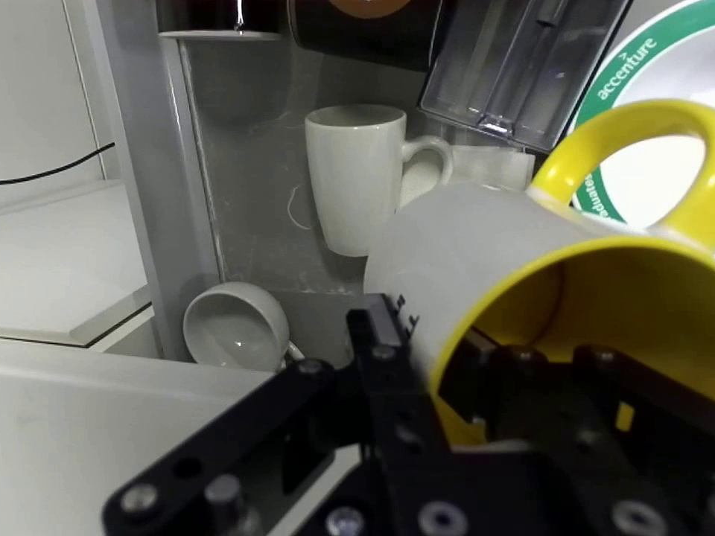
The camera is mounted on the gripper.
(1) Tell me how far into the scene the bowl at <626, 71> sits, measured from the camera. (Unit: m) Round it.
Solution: Depth: 0.31 meters.
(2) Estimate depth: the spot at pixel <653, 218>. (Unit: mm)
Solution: About 323 millimeters.
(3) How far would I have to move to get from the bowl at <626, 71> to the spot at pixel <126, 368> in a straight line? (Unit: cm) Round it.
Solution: Estimated: 35 centimeters.
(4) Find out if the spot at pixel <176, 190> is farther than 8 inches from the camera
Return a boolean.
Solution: true
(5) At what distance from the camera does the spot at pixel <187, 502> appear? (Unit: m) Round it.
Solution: I'd estimate 0.08 meters.
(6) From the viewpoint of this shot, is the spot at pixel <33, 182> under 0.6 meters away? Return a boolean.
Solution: false
